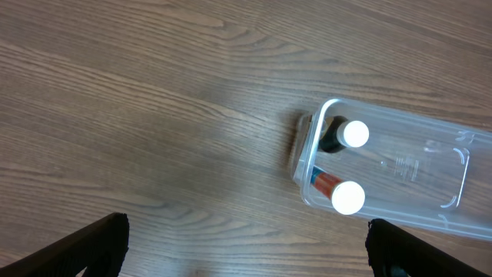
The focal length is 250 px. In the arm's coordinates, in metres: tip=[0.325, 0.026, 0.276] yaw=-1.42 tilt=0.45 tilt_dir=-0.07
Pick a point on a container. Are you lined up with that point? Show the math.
Container: at (419, 168)
Where the gripper would land: (225, 158)
Offset right in the image ≈ 0.315 m
Offset up in the image ≈ -0.015 m
Image right, in the arm's axes = (cos(yaw), sin(yaw)) = (cos(-1.42), sin(-1.42)) = (0.150, -0.989)
Image up, in the arm's axes = (-sin(yaw), cos(yaw)) = (0.989, 0.150)
Move = offset right · image right + offset up · image up = 0.315 · (0.150, -0.989) + (-0.015) · (0.989, 0.150) = (0.032, -0.314) m
Target = tip + move = (0.325, 0.026) + (0.032, -0.314) = (0.357, -0.288) m
Distance to move = √(0.032² + (-0.314)²) = 0.316 m
Lined up (within 0.02 m)? 0.316 ≥ 0.02, so no
